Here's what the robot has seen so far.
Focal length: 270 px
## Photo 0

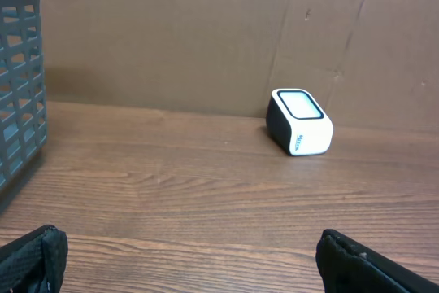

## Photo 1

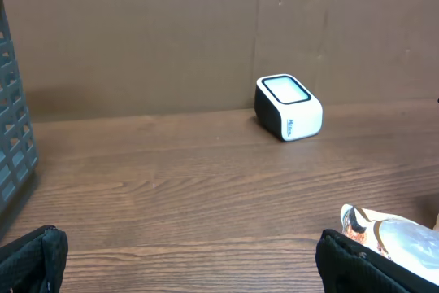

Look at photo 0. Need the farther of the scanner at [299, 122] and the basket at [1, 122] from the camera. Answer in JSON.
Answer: {"result": "scanner"}
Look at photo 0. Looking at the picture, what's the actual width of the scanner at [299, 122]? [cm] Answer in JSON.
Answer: {"result_cm": 12.1}
